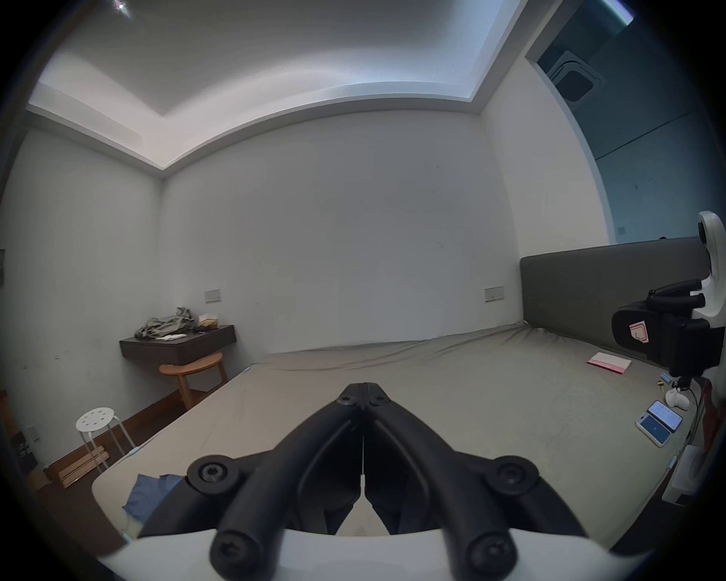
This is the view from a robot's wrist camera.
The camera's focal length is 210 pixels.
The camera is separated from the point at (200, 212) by 1.45 m.
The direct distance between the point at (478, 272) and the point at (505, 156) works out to 1.00 m.
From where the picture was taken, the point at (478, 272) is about 1.40 m away.
